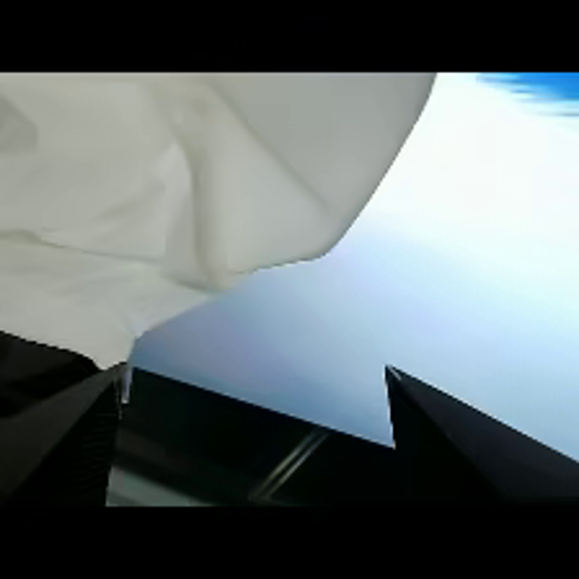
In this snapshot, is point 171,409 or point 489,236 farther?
point 171,409

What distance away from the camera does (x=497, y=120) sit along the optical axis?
0.666 feet

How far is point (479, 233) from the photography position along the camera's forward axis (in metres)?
0.211

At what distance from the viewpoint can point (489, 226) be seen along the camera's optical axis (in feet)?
0.687

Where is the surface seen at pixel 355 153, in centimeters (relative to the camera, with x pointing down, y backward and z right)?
(-6.3, -22.3, 3.9)

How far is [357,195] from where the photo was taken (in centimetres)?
22.8

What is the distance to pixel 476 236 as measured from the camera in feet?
0.695

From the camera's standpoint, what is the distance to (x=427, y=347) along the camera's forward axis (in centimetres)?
22.6

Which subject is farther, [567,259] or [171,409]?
[171,409]

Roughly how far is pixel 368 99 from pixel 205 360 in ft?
0.435

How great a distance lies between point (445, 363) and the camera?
8.82 inches

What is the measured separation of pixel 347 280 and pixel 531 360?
0.239 feet

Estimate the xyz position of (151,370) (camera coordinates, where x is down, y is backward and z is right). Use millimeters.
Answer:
(24, -293, -49)

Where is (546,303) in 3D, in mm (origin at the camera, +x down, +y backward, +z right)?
(-6, -204, 102)

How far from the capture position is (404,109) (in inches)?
8.43

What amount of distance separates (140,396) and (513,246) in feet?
0.607

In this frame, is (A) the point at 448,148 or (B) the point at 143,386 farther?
(B) the point at 143,386

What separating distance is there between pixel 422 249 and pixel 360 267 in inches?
0.98

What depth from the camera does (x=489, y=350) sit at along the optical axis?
8.49 inches

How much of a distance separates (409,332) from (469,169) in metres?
0.063

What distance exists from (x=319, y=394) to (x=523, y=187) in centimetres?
11.1
